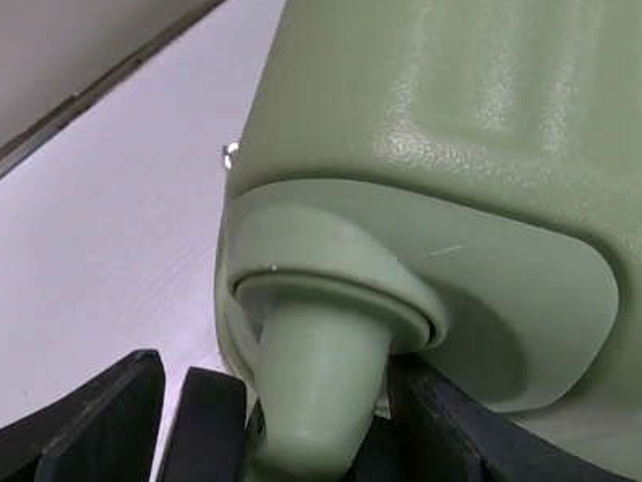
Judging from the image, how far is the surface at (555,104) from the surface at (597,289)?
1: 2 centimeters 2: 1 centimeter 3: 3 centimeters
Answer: 3
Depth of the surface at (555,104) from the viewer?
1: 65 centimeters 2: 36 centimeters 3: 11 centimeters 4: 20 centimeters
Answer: 3
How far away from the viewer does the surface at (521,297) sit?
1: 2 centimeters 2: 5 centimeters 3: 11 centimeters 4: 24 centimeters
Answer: 3
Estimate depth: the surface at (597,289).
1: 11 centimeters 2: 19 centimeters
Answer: 1
